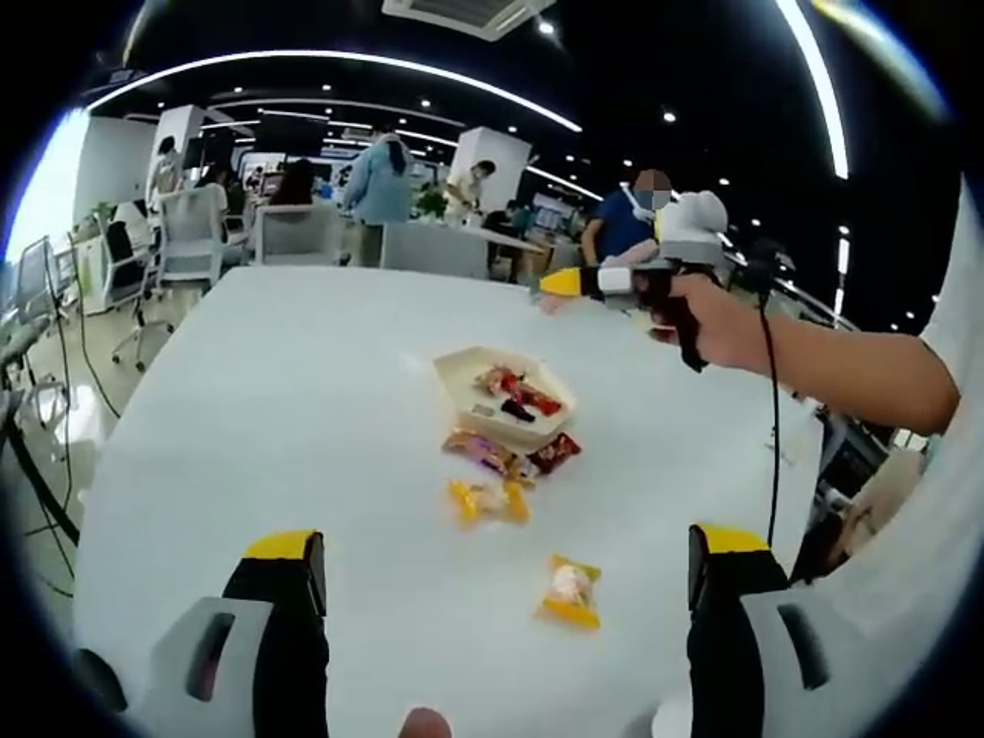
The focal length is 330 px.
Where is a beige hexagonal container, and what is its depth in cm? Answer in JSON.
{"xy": [458, 368], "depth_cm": 49.3}
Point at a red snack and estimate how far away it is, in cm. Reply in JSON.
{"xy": [565, 446], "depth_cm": 40.7}
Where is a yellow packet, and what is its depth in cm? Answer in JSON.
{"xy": [569, 600], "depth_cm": 21.4}
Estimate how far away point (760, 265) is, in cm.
157.5
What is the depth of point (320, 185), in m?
4.882
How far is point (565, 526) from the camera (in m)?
0.303
